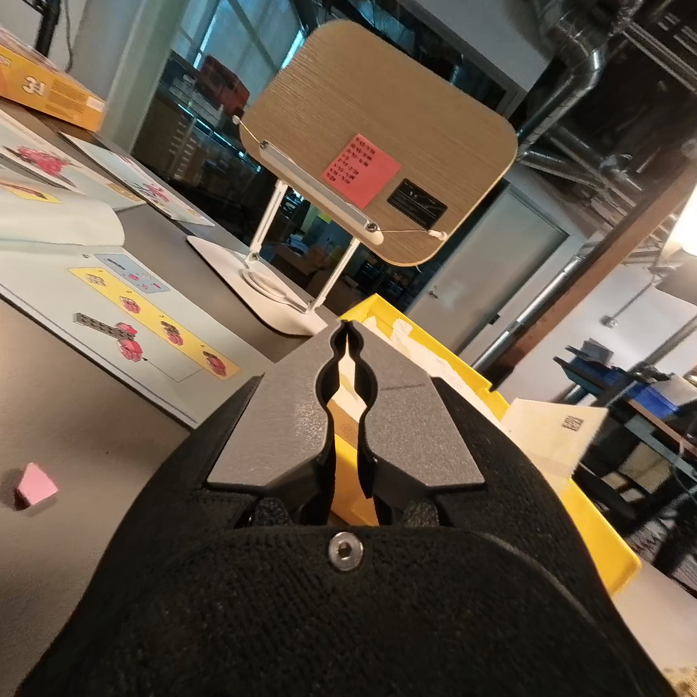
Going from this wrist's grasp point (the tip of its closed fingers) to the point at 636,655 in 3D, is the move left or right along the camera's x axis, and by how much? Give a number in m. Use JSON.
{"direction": "right", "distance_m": 0.042}

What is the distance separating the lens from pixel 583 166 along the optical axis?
8.892ft

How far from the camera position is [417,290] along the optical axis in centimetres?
418.0

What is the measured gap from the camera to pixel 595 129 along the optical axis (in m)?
2.724

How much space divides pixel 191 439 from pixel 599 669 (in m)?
0.084

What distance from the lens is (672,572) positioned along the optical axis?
1.584 metres

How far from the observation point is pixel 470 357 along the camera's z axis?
4200 mm

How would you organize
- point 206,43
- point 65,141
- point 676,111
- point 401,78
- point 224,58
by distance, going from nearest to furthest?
point 401,78 < point 65,141 < point 676,111 < point 206,43 < point 224,58

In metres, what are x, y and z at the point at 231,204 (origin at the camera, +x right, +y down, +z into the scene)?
(-1.605, -1.968, 3.997)

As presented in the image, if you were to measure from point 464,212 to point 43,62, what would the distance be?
67.8 centimetres

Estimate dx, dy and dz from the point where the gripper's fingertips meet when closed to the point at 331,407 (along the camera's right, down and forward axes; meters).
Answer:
(-0.010, 0.049, 0.025)

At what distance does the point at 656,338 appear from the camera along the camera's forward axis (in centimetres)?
415.2

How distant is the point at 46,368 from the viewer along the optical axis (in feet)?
0.495

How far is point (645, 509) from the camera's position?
208.6cm

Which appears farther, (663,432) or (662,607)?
(663,432)

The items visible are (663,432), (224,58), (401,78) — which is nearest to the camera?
(401,78)

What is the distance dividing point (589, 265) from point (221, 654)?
10.338 feet

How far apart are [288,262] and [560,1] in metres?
2.658

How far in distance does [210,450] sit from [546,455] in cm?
23.9

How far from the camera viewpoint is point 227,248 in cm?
50.9

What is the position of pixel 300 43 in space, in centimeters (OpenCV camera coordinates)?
(-76.2, -480.5, 460.0)

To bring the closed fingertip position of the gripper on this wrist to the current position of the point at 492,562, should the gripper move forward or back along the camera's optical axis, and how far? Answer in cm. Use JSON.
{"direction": "back", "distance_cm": 10.5}

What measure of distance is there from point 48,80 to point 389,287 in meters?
4.473

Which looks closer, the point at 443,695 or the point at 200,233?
the point at 443,695

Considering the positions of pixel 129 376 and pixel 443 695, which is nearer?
pixel 443 695

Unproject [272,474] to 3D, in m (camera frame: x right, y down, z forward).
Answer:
(-0.017, 0.029, 0.067)

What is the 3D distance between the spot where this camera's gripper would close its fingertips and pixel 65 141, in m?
0.574
